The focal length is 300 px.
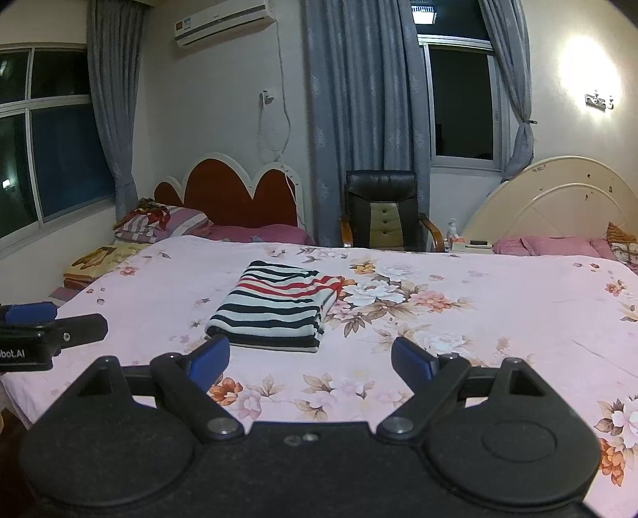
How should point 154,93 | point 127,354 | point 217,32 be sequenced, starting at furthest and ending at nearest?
point 154,93, point 217,32, point 127,354

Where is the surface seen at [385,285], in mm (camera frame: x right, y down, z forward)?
(181, 30, 730)

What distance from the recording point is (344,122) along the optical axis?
1.77 meters

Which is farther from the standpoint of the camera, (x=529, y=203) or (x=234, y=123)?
(x=234, y=123)

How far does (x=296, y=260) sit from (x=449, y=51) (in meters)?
1.91

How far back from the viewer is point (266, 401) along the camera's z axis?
417 millimetres

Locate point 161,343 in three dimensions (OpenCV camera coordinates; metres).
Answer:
(-0.308, 0.144, 0.539)

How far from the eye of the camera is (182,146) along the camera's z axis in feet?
7.29

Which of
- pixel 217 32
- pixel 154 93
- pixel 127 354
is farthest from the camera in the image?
pixel 154 93

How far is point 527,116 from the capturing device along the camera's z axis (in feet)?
4.56

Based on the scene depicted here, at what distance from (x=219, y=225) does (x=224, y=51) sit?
1.48m

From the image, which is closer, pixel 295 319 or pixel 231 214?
pixel 295 319

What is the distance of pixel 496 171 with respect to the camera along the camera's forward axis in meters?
1.75

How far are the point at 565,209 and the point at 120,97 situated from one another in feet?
11.97

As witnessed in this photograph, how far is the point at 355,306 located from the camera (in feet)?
2.13

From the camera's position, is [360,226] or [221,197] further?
[221,197]

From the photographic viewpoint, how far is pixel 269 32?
5.478 ft

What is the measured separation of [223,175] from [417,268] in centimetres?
188.3

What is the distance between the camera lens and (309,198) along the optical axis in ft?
7.01

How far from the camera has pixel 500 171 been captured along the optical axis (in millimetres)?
1742

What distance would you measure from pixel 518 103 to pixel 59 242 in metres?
3.35

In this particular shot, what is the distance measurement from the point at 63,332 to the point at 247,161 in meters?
2.24

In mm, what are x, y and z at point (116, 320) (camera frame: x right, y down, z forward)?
(-473, 114, 597)
